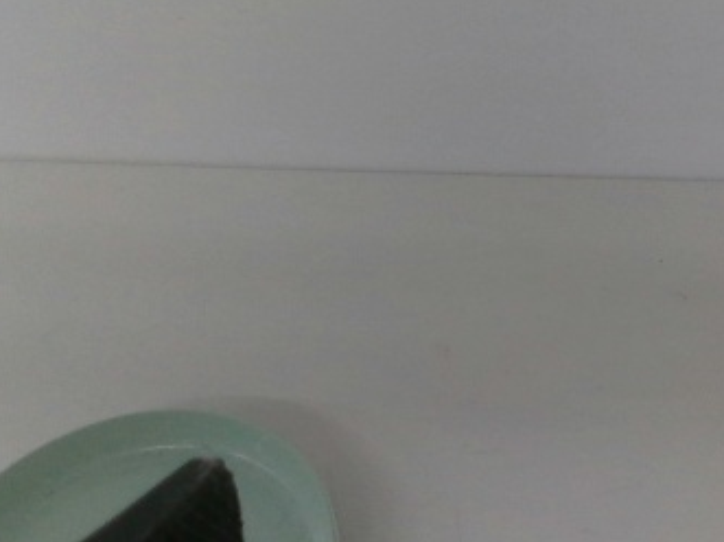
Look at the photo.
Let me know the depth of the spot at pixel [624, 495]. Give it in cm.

I'd estimate 44.2 centimetres.

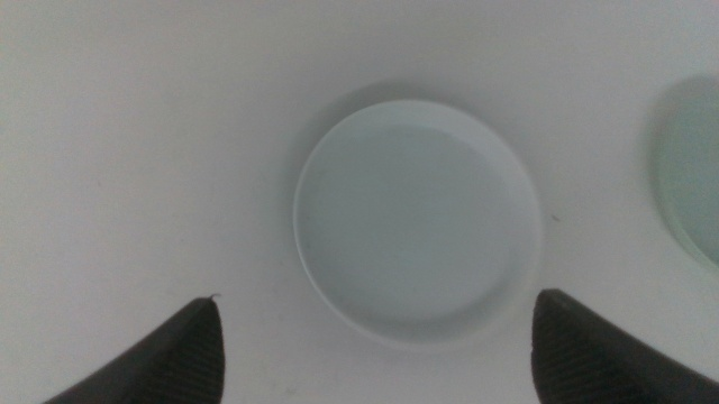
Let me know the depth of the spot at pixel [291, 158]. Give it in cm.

I'd estimate 37.7 centimetres.

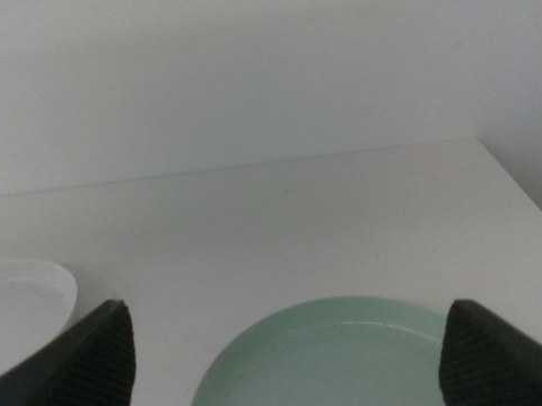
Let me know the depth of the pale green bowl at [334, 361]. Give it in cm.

I'd estimate 33.4 centimetres.

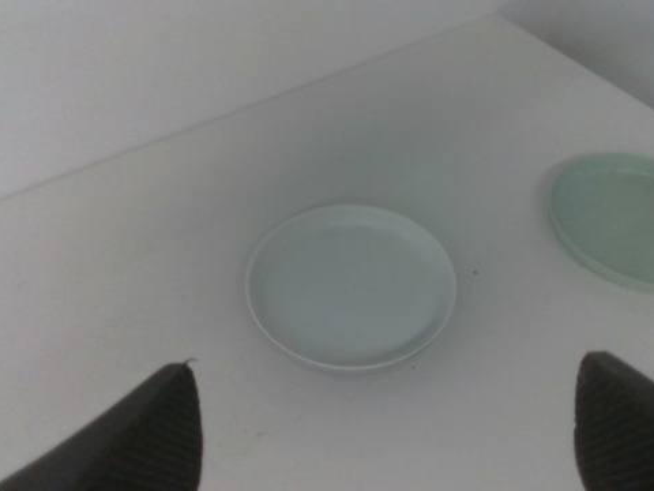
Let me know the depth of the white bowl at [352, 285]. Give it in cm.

I'd estimate 56.7 centimetres.

